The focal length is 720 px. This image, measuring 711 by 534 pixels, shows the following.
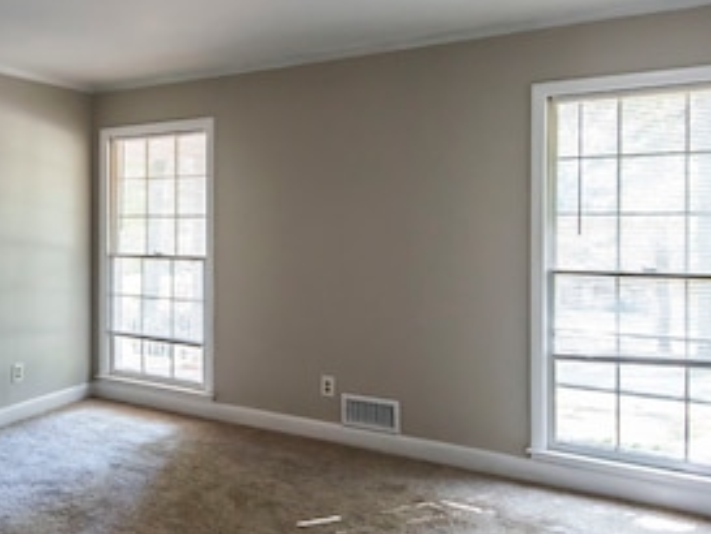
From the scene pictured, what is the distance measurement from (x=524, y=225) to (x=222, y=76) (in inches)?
89.5

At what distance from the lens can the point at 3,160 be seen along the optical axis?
179 inches

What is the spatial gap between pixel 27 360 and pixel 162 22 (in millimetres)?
2593

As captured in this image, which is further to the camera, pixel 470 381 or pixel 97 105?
pixel 97 105

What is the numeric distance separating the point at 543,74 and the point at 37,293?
3.54m

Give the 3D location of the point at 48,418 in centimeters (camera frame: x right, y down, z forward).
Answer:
(-222, 109, 479)

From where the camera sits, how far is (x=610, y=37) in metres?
4.09

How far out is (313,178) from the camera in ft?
15.6

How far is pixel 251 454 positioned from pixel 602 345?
80.4 inches

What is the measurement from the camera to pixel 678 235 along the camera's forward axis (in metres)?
4.00

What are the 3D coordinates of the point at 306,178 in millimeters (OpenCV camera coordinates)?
(-361, -578, 4772)

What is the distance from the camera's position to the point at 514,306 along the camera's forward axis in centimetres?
425

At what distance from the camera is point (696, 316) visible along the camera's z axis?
4.00m

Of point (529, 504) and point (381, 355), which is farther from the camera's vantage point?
point (381, 355)

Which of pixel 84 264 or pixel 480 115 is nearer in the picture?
pixel 480 115

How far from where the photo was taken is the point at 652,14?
4.02 m

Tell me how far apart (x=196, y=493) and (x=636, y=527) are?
2103 mm

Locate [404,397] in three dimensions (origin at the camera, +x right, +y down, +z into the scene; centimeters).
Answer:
(26, 80, 452)

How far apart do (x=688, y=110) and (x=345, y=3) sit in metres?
1.77

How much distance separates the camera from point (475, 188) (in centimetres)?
432

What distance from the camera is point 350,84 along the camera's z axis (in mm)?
4636
